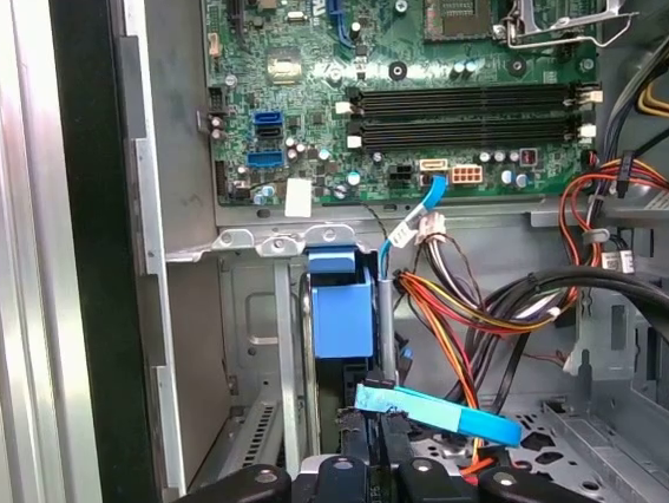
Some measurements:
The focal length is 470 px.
Operator: What's the camera's distance to the disk @ (345, 317)?
A) 6.8 in
B) 13.1 in
Robot: A
Operator: Could you estimate how far the spot at pixel (452, 92) is from the camera?
A) 11.9 in
B) 7.0 in
Robot: A
Operator: So which is further, the spot at pixel (446, 479) or the spot at pixel (197, 112)?
A) the spot at pixel (197, 112)
B) the spot at pixel (446, 479)
Robot: A
Operator: What distance separates the spot at pixel (493, 201) from the camera?
A) 8.1 in
B) 12.7 in
Robot: B
Operator: From the camera's point of view, is the spot at pixel (39, 128) more than 5 in away?
A) Yes
B) No
Robot: A
Operator: In the actual world, the spot at pixel (493, 201) is how far from the disk @ (345, 317)?
A) 11.9 in
B) 7.6 in
Robot: B
Operator: The spot at pixel (146, 243) and the spot at pixel (431, 139): which of them is farther from the lens?
A) the spot at pixel (431, 139)
B) the spot at pixel (146, 243)
Robot: A
